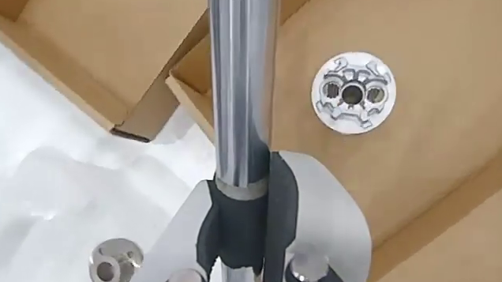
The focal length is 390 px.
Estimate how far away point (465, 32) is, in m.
0.31
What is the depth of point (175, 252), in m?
0.10
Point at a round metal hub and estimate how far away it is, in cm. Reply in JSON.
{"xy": [352, 88], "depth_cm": 27.6}
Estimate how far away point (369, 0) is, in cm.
32.9
